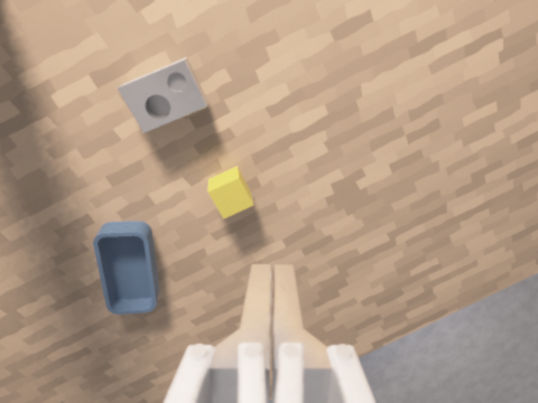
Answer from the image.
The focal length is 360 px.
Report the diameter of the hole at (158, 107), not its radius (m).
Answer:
0.02
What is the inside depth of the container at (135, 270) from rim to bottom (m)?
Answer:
0.02
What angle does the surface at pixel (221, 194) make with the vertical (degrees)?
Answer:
89
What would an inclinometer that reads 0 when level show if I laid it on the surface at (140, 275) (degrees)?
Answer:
0
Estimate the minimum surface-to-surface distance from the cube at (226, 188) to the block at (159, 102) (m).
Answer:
0.08
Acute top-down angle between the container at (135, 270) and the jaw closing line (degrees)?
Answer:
89
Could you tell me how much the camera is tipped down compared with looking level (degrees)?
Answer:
64
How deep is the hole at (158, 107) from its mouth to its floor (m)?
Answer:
0.02
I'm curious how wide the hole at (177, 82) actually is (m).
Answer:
0.02
